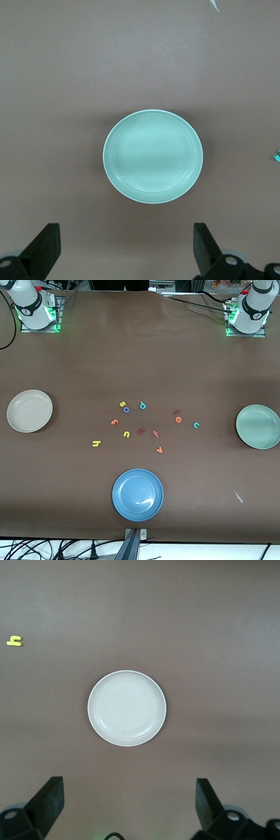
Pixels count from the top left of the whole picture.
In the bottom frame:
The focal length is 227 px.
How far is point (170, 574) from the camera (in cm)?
53.3
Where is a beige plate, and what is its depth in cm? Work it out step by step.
Pixel: (126, 707)
Edges: (87, 708), (166, 708)
Apparent span = 166 - 87 = 79 px
Physical span ≈ 20.0 cm
Distance from the camera = focal length × physical span / apparent span = 227 × 20.0 / 79 = 57.5 cm
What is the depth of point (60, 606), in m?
0.54
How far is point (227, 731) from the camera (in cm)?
61.0
